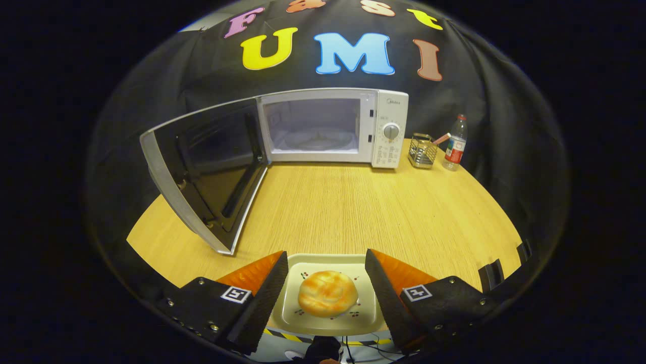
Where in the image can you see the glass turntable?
(315,141)

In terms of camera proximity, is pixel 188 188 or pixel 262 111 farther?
pixel 262 111

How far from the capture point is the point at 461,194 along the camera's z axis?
0.34m

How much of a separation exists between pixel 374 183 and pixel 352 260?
0.23m

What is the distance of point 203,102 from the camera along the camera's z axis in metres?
0.62

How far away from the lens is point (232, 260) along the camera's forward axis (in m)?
0.22

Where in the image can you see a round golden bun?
[327,293]

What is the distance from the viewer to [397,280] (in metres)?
0.08

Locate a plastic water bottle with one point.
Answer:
(455, 142)

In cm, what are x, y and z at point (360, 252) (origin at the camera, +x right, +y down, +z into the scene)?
(5.1, 11.5, 23.9)

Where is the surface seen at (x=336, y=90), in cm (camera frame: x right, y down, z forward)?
(2.2, -26.5, 32.5)

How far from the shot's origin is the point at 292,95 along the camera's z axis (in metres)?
0.33

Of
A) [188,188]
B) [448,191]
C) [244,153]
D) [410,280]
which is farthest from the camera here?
[448,191]

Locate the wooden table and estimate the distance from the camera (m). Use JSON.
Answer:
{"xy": [353, 212], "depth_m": 0.313}

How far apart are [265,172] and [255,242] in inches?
9.05

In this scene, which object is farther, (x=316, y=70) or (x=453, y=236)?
(x=316, y=70)

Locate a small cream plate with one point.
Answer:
[368,311]

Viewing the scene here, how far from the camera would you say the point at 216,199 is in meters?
0.20

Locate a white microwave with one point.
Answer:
(333, 126)

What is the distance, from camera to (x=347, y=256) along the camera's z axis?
217mm

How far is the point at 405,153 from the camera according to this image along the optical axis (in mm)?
532

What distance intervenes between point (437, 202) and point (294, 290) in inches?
13.95

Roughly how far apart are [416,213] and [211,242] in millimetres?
379
